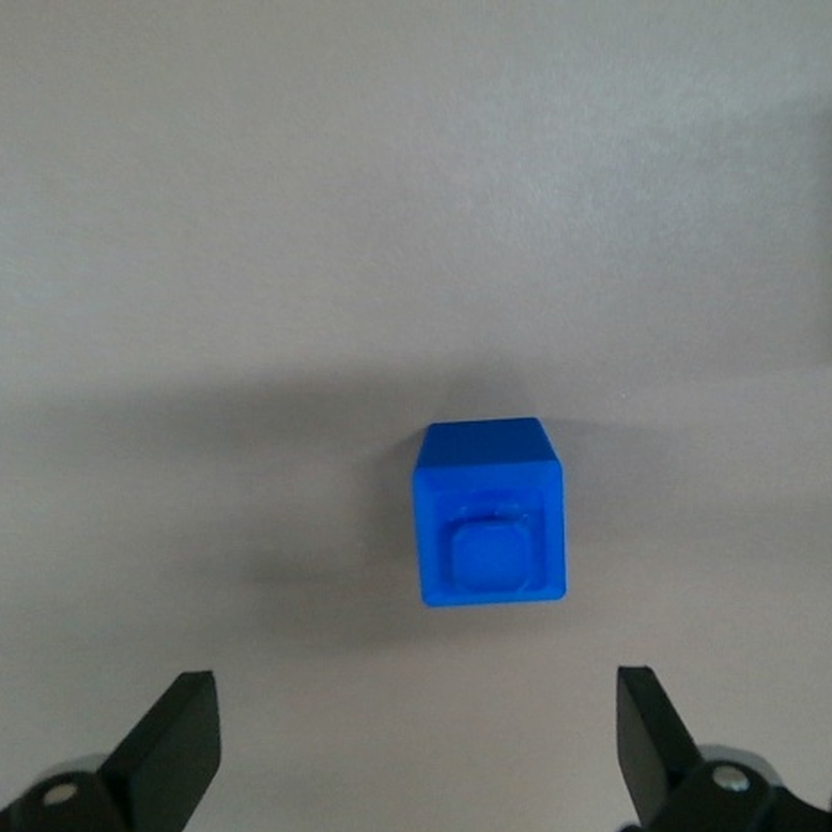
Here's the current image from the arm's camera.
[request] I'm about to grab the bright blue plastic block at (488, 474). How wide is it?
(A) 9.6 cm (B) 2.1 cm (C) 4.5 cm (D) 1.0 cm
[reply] (C) 4.5 cm
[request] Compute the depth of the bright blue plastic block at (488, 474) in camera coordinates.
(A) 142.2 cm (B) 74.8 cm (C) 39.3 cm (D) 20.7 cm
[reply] (D) 20.7 cm
